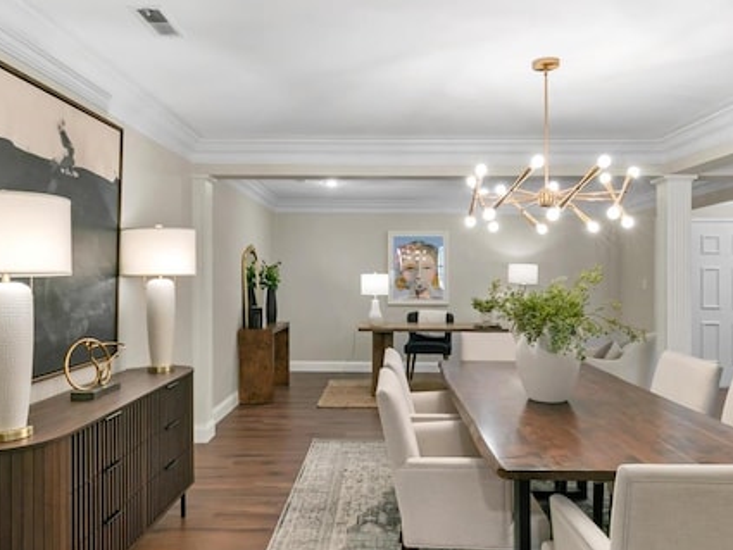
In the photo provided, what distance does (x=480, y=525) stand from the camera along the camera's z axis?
77.5 inches

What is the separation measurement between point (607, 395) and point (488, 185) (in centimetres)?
357

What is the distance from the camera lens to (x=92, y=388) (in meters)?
2.50

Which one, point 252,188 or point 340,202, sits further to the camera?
point 340,202

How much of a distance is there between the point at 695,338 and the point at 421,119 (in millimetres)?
5081

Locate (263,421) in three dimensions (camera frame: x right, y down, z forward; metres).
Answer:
(-0.91, 1.31, 5.15)

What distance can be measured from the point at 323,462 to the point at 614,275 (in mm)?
5477

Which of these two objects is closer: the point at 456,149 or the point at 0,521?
the point at 0,521

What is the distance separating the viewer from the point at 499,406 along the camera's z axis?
247 cm

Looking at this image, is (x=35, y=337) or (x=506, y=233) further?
(x=506, y=233)

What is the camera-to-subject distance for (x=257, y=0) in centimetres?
238

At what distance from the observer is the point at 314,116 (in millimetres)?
3928

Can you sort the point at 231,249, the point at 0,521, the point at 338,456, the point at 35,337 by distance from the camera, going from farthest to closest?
the point at 231,249 → the point at 338,456 → the point at 35,337 → the point at 0,521

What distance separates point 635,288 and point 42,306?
659cm

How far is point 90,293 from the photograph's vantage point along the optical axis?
289 cm

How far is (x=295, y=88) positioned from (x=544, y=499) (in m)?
2.65

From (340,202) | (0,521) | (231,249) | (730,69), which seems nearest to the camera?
(0,521)

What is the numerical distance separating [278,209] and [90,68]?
4.94 m

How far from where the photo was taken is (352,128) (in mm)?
4209

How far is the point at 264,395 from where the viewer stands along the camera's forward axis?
585 centimetres

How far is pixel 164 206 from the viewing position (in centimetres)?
405

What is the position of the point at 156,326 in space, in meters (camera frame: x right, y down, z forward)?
(-1.10, 0.27, 3.08)

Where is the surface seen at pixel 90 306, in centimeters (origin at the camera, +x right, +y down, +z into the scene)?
(-133, 15, 288)
